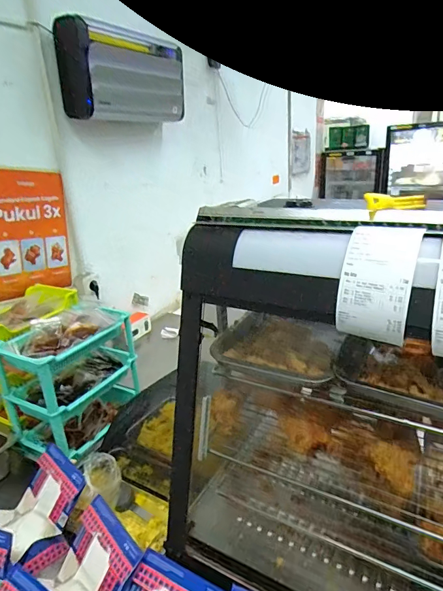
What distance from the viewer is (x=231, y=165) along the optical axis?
7.330ft

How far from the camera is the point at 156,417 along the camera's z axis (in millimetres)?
1122

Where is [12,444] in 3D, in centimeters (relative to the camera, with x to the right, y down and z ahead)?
(-53.1, 37.9, 99.6)

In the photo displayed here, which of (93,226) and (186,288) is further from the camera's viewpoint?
(93,226)

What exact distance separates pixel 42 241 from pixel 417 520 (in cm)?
125.9

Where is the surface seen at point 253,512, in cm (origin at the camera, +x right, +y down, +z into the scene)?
(5.9, 39.6, 71.8)

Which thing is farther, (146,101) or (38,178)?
(146,101)

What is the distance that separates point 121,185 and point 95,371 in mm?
841

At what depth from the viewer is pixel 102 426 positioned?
1.082m

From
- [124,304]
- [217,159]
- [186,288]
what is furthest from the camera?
[217,159]

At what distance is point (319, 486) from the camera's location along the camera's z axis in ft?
2.564

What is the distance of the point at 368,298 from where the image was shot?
46.7cm

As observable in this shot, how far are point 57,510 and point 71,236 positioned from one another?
911 mm

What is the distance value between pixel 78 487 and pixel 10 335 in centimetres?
43.5

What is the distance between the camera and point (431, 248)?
1.469 ft

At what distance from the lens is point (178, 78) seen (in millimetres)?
1581

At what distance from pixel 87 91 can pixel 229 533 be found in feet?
4.204

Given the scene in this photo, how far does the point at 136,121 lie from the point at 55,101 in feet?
1.205

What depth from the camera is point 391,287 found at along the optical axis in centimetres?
45.3

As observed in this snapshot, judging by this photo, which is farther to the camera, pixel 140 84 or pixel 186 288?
pixel 140 84

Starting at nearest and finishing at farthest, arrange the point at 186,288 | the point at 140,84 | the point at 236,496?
the point at 186,288 → the point at 236,496 → the point at 140,84

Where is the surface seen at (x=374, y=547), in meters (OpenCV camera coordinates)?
(0.251, 0.414, 0.645)

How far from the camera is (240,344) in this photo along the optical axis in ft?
2.235
